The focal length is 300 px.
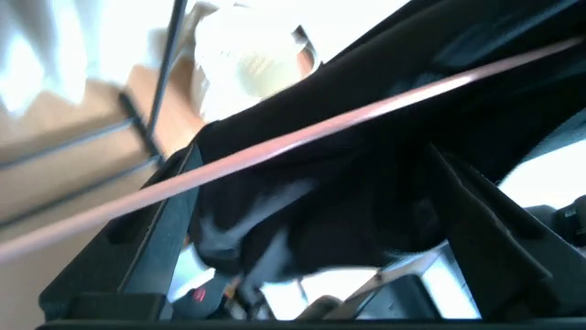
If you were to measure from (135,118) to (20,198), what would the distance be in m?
0.416

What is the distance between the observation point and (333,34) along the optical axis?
1.503 meters

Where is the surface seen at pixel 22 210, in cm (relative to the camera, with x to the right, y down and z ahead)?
(-77.8, 13.1, 85.6)

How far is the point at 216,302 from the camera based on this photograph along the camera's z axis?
79.8 cm

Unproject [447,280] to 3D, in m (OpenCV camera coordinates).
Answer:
(0.202, 0.147, 0.379)

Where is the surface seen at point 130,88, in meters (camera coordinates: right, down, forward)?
(-0.613, -0.295, 1.134)

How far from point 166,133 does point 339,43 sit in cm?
94.9

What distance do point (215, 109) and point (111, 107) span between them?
1.230 ft

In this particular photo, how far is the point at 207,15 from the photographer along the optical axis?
1014 mm

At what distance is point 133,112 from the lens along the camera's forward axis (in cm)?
109.1

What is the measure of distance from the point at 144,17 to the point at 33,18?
1.037ft

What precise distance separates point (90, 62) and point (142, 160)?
364 millimetres

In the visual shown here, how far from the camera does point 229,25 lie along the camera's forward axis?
1102mm

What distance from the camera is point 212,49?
1185 mm

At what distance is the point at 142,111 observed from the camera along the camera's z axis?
1.124 m

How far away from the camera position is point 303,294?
38.79 inches

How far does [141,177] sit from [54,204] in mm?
255

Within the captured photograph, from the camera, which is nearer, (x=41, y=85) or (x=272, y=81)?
(x=41, y=85)

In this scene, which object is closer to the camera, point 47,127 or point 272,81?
point 47,127

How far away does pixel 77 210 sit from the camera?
91.9 cm
